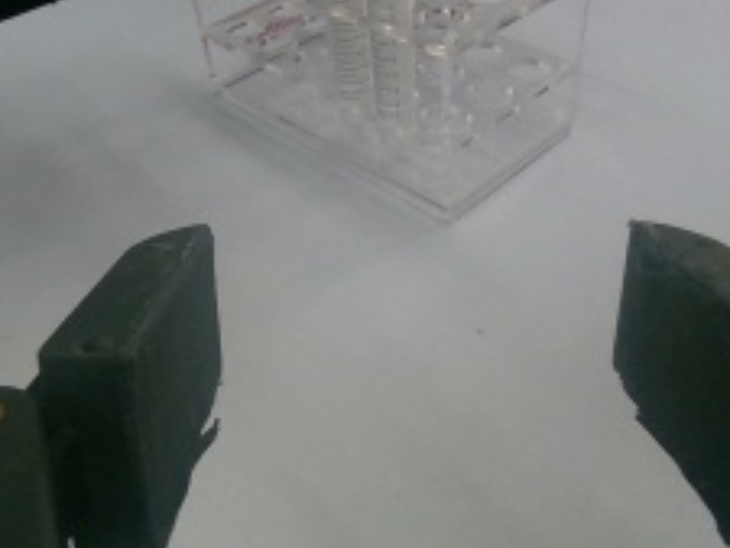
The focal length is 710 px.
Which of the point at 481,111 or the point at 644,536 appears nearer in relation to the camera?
the point at 644,536

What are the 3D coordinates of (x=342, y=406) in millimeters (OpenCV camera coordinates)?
(-7, 40, 212)

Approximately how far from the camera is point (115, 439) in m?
0.07

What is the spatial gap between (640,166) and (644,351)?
209 millimetres

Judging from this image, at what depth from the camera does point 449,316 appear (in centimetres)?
23.5

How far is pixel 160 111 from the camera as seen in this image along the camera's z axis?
13.44 inches

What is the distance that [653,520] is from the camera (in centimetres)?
17.9

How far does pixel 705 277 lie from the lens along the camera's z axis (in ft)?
0.28

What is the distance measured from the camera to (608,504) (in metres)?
0.18

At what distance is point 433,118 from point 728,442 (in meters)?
0.19

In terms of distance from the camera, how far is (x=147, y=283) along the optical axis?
3.34 inches

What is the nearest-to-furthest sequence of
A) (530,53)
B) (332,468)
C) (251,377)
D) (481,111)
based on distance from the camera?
(332,468)
(251,377)
(481,111)
(530,53)

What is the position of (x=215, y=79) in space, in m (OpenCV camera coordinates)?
(-0.076, -0.099, 0.358)

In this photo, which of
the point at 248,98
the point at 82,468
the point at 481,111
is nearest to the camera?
the point at 82,468

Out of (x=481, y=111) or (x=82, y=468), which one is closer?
(x=82, y=468)

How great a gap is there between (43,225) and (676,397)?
0.26m

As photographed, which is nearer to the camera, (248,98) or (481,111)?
(481,111)

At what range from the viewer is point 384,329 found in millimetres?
233

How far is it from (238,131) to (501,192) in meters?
0.12

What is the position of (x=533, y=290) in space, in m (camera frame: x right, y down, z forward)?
(0.057, 0.006, 0.240)

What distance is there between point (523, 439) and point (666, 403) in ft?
0.37

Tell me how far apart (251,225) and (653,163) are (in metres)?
0.16

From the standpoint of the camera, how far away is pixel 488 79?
279mm
